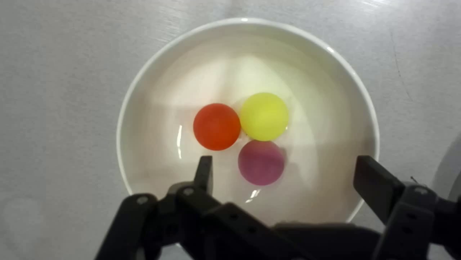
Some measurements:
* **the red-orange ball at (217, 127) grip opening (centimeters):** 3.8
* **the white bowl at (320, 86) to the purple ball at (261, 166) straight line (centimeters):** 7.4
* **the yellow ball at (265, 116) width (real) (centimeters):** 3.9
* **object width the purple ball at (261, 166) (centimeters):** 3.7
